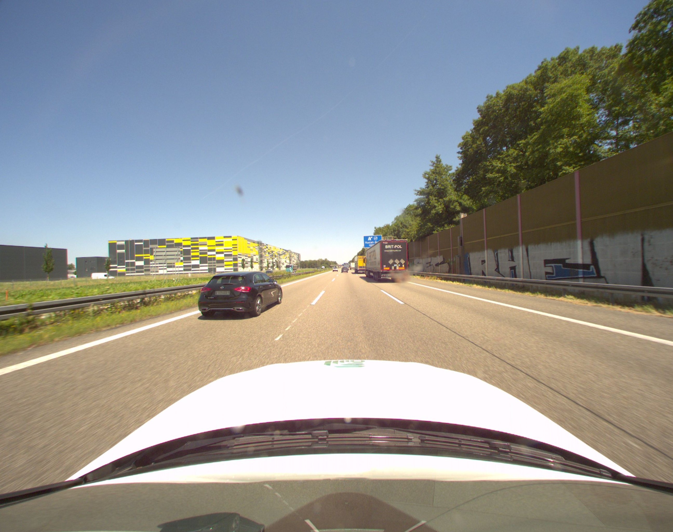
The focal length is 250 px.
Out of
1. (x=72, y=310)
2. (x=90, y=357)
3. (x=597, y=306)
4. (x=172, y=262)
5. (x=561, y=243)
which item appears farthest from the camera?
(x=172, y=262)

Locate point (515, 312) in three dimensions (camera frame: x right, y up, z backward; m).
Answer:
(5.65, -1.52, -8.15)

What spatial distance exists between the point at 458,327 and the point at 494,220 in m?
16.3

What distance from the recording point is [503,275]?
18243 mm

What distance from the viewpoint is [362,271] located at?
5363 centimetres

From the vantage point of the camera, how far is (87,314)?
7710mm

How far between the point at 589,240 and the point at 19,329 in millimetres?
20524

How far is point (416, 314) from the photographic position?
7.99 meters

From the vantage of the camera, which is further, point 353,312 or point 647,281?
point 647,281

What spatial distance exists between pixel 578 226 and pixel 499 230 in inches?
247

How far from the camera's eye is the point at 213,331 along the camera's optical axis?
621cm

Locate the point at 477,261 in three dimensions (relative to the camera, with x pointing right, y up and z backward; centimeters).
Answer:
(1177, 25, -2173)

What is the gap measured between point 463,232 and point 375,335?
2202 centimetres

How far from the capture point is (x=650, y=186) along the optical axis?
30.8 feet

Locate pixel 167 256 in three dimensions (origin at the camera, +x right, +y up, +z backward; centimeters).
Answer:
(-2856, 131, -4142)

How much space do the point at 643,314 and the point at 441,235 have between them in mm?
26679

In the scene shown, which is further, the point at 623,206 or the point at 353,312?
the point at 623,206

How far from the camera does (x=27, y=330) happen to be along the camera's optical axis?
642 centimetres

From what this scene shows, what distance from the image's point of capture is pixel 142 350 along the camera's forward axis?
15.6 feet

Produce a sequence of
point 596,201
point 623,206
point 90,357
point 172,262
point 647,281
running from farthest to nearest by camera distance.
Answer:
point 172,262 > point 596,201 > point 623,206 > point 647,281 > point 90,357

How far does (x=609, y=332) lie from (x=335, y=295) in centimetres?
1025

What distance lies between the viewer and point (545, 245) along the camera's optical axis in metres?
14.4

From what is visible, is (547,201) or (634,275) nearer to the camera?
(634,275)
